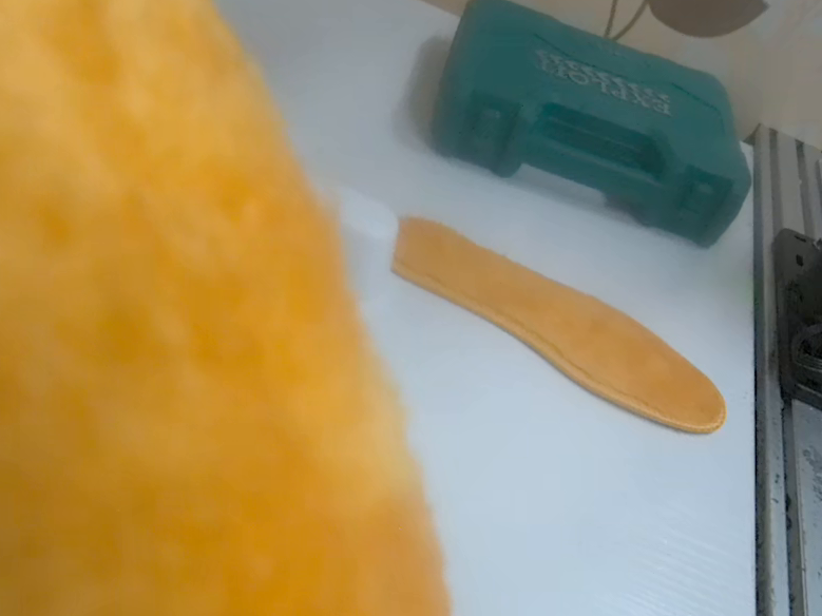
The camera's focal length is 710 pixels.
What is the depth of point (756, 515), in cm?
39.2
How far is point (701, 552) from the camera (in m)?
0.36
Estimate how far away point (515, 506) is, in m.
0.35
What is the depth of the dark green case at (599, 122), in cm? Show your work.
Real size ~ 23.6 cm
Opposite edges: (446, 66), (749, 177)
Size in the image = sqrt((749 - 446)**2 + (177 - 66)**2) = 323 px
Distance from the camera = focal length * real size / size in the image = 710 * 23.6 / 323 = 51.9 cm
